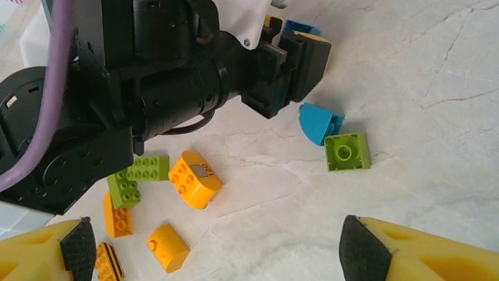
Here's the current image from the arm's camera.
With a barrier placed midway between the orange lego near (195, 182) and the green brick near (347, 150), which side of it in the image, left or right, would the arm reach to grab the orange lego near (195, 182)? Left
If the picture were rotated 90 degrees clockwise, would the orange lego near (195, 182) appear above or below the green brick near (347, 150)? Above
